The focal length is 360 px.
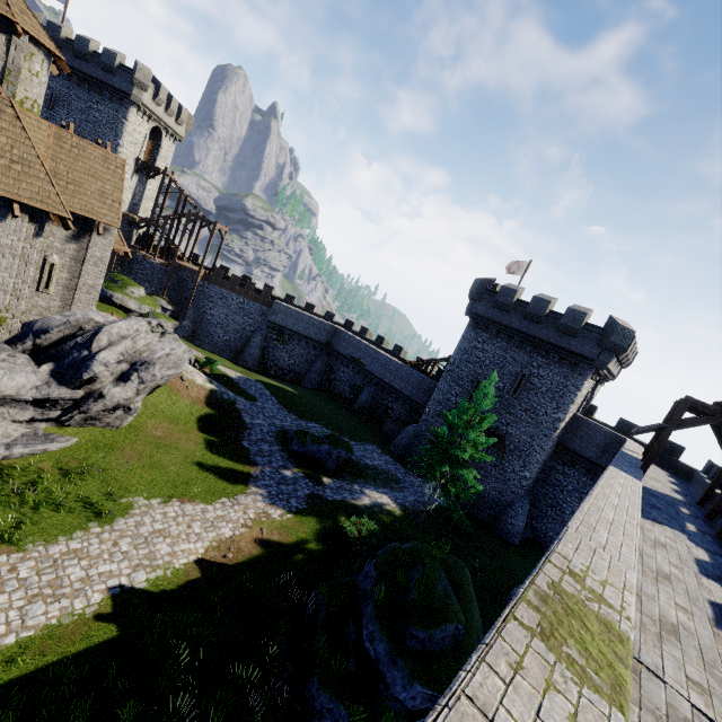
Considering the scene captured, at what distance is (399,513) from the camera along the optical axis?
23.4 metres

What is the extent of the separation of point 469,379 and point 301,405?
15.2 meters

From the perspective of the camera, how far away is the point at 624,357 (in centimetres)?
2731

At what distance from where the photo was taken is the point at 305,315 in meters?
43.9

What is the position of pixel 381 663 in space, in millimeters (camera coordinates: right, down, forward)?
(648, 9407, 11211)

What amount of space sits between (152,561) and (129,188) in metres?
41.6

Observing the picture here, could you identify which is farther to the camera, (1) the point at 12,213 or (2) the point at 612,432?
(2) the point at 612,432

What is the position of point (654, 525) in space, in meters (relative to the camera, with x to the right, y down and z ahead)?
(9.37, 5.23, 11.51)

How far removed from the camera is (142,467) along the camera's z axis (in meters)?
17.3

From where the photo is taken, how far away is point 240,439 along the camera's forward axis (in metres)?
23.5

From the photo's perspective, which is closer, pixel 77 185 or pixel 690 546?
pixel 690 546

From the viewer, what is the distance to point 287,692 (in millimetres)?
11203

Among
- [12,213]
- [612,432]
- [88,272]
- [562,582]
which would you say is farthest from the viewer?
[612,432]

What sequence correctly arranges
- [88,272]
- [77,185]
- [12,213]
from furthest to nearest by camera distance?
[88,272], [77,185], [12,213]

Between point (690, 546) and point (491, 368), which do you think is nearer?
point (690, 546)

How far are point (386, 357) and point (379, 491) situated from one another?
17.1 m

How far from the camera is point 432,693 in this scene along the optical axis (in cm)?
1098

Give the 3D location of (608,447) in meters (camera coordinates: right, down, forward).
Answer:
(17.63, 6.14, 25.70)

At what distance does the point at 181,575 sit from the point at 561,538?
1375 centimetres

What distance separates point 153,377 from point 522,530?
26.7m

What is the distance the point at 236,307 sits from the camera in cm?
4381

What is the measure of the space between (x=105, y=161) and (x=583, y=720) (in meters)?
24.3

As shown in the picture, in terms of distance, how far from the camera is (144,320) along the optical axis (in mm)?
18391
